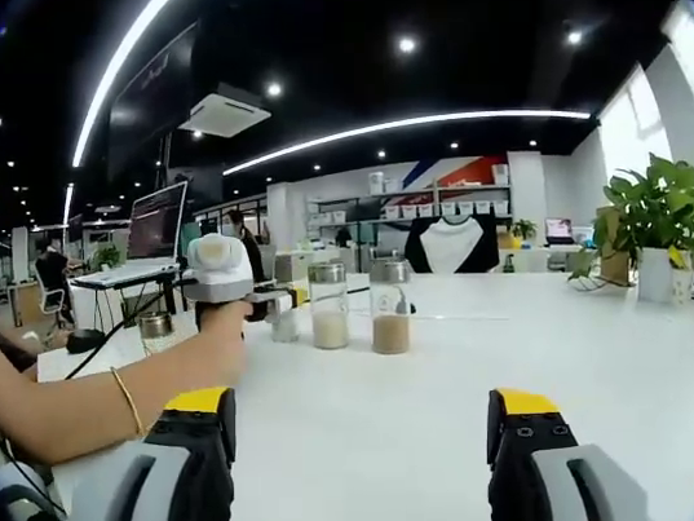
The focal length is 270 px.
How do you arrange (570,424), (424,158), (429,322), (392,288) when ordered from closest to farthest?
(570,424), (392,288), (429,322), (424,158)

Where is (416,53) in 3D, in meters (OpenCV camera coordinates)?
(0.721, -2.272, 2.276)

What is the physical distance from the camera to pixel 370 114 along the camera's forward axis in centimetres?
377.5

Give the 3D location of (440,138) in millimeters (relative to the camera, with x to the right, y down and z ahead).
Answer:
(1739, -2334, 4618)

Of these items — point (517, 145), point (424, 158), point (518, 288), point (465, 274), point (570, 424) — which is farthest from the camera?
point (424, 158)

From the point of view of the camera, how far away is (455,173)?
15.959 feet

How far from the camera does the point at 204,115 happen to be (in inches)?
103.24

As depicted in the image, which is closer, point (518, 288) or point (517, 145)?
point (518, 288)

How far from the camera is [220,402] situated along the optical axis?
0.305 feet

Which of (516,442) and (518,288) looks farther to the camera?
(518,288)

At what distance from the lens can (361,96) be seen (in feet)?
10.677

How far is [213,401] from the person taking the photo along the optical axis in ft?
0.303

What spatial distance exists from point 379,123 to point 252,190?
314.0 cm

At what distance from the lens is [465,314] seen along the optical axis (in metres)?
0.490

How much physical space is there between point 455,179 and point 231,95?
13.697ft

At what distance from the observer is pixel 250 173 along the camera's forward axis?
5528mm

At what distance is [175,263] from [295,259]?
9.620 ft

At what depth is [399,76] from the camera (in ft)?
9.037

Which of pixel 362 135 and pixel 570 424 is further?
pixel 362 135

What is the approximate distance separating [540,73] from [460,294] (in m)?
3.428

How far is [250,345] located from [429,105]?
13.456 ft

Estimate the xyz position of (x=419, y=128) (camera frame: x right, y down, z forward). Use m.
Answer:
(1.251, -2.351, 4.316)

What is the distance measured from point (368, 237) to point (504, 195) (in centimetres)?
267.9
